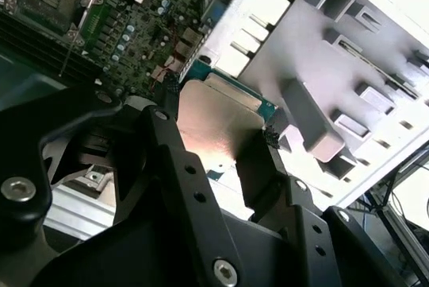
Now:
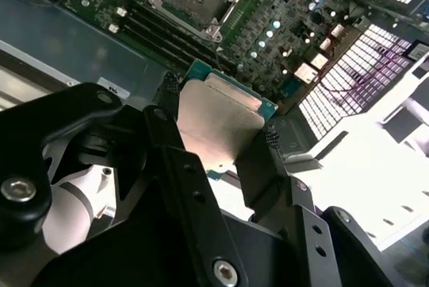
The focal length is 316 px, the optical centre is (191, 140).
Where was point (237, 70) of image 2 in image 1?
[104, 73]
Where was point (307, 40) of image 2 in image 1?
[162, 44]
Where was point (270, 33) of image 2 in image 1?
[126, 37]
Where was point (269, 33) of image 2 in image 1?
[125, 37]
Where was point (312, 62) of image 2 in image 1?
[165, 65]
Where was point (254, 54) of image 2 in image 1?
[116, 57]
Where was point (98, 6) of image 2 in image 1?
out of view
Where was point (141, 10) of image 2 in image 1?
[1, 16]
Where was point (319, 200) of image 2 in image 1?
[222, 200]
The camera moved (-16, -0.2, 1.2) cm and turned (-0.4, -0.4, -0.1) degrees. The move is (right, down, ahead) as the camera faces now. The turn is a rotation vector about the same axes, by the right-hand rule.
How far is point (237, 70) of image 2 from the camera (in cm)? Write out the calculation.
Match in image 1: (104, 73)
Lens distortion: small
Corrected for the turn = (104, 73) rotated by (0.4, 0.4, 0.1) degrees = (106, 71)
Disparity in x = 106 - 237 = -131 px
Pixels from centre = 106 - 191 = -85 px
Depth = (focal length * move right - pixels from centre * move ahead) / disparity = (316 * (-16) - (-85) * 1.2) / (-131) = (-5056 - (-102)) / (-131) = -4954 / (-131) = 37.8 cm
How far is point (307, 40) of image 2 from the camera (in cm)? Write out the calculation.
Match in image 1: (162, 44)
Lens distortion: small
Corrected for the turn = (162, 44) rotated by (0.4, 0.4, 0.1) degrees = (164, 42)
Disparity in x = 164 - 307 = -143 px
Pixels from centre = 164 - 191 = -27 px
Depth = (focal length * move right - pixels from centre * move ahead) / disparity = (316 * (-16) - (-27) * 1.2) / (-143) = (-5056 - (-32.4)) / (-143) = -5023.6 / (-143) = 35.1 cm
